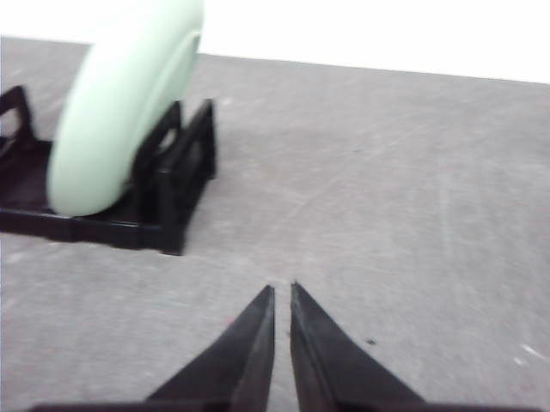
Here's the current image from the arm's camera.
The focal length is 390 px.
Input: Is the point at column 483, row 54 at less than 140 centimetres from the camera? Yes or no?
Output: yes
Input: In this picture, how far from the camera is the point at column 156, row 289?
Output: About 27.3 centimetres from the camera.
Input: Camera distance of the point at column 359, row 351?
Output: About 8.4 centimetres from the camera.
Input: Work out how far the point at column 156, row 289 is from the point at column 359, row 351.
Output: ~21.7 centimetres
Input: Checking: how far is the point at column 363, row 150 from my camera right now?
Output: Approximately 44.6 centimetres.
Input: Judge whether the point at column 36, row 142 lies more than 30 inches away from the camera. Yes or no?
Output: no
